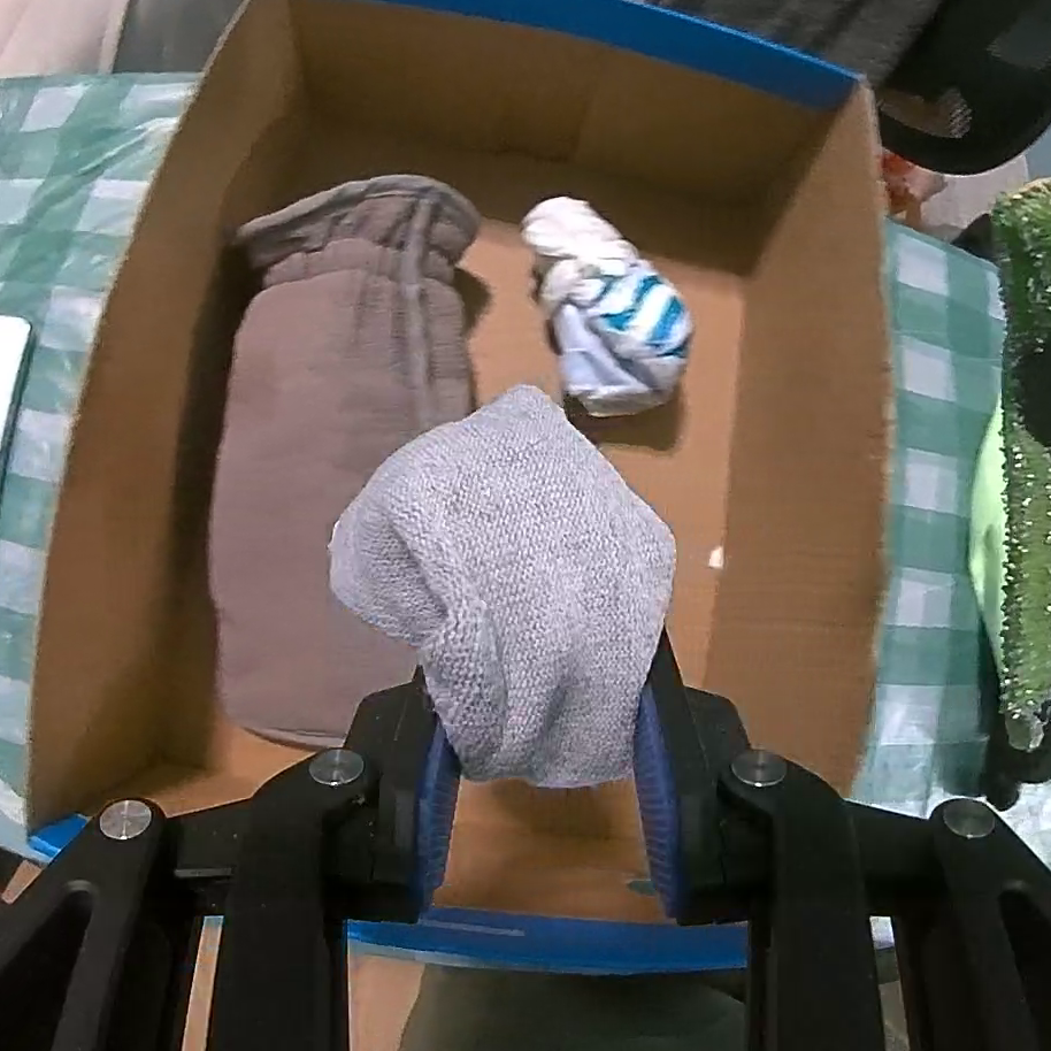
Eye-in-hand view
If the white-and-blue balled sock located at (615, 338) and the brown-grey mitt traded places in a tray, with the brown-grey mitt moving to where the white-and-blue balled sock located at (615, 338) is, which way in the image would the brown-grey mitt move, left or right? Right.
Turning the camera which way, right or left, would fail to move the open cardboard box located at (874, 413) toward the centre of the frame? Left.
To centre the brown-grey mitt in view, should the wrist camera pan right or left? Left.
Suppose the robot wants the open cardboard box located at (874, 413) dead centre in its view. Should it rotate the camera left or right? Right.
